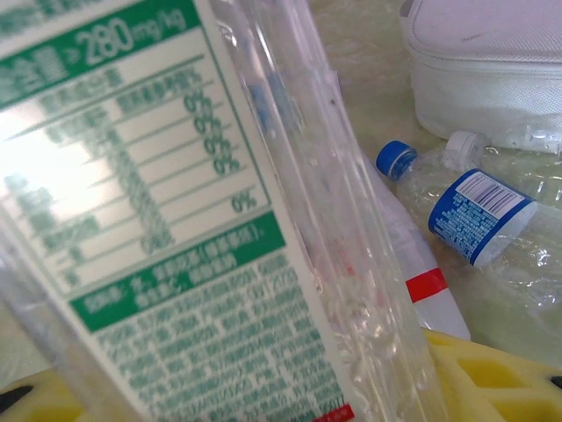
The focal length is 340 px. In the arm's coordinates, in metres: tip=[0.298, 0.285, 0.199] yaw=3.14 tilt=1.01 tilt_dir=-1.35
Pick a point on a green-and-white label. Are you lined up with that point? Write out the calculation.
Green-and-white label: at (176, 220)
Going straight down, the gripper lands at: (289, 345)
Error right in the picture ≈ 0.005 m (measured in the arm's xy plane; from this camera angle, the point appears left of the landing spot)
Error up in the picture ≈ 0.007 m
Picture right, in the arm's axes = (cos(yaw), sin(yaw)) = (cos(3.14), sin(3.14)) = (-1.000, 0.002)
Picture up, in the arm's axes = (-sin(yaw), cos(yaw)) = (-0.002, -1.000)
Move = error right · picture right + error up · picture up = 0.005 · (-1.000, 0.002) + 0.007 · (-0.002, -1.000) = (-0.005, -0.007) m
Target = tip + move = (0.298, 0.285) + (-0.005, -0.007) = (0.293, 0.278) m
Length of the move = √((-0.005)² + (-0.007)²) = 0.009 m
Lined up (within 0.02 m)? 0.009 < 0.02, so yes
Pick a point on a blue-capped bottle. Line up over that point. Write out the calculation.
Blue-capped bottle: at (474, 211)
Going straight down, the gripper lands at: (289, 345)
Error right in the picture ≈ 0.083 m
Error up in the picture ≈ 0.093 m
Picture right, in the arm's axes = (cos(yaw), sin(yaw)) = (cos(3.14), sin(3.14)) = (-1.000, 0.002)
Picture up, in the arm's axes = (-sin(yaw), cos(yaw)) = (-0.002, -1.000)
Move = error right · picture right + error up · picture up = 0.083 · (-1.000, 0.002) + 0.093 · (-0.002, -1.000) = (-0.083, -0.093) m
Target = tip + move = (0.298, 0.285) + (-0.083, -0.093) = (0.215, 0.192) m
Length of the move = √((-0.083)² + (-0.093)²) = 0.125 m
Already lined up (within 0.02 m)? 0.125 ≥ 0.02, so no
